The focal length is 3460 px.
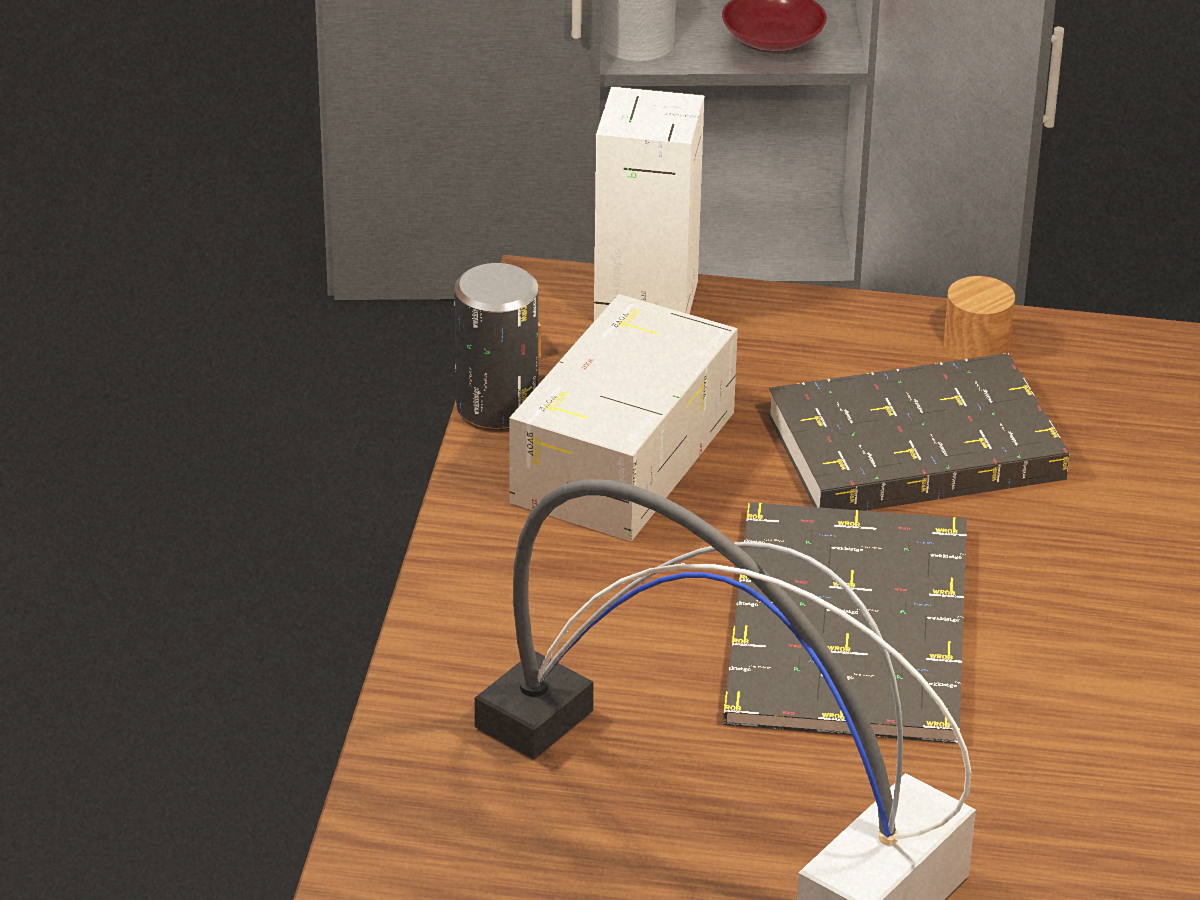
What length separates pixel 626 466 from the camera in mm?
2620

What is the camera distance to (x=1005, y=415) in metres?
2.75

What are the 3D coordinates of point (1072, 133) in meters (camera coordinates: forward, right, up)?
(4.555, 0.622, 0.416)

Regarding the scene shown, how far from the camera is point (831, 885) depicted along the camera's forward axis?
2270mm

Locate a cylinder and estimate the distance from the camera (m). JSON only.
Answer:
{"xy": [978, 317], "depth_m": 2.828}

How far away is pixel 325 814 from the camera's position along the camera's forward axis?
2414mm

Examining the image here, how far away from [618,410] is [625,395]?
0.067ft

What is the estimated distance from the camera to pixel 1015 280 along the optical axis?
12.803 feet

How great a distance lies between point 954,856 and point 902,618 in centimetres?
28.0

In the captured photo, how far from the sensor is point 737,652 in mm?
2539

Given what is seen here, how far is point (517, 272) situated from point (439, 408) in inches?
52.01

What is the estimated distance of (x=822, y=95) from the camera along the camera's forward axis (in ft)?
14.00

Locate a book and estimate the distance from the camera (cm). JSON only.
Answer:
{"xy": [896, 592], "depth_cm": 259.6}

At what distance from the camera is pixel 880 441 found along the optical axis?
8.940 ft

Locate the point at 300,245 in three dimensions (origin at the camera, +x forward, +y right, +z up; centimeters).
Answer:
(432.1, -37.4, 25.5)

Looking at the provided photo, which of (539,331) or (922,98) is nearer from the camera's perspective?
(539,331)

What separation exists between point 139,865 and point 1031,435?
44.93 inches

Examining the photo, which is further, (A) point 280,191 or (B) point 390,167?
(A) point 280,191

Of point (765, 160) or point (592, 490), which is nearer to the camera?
point (592, 490)
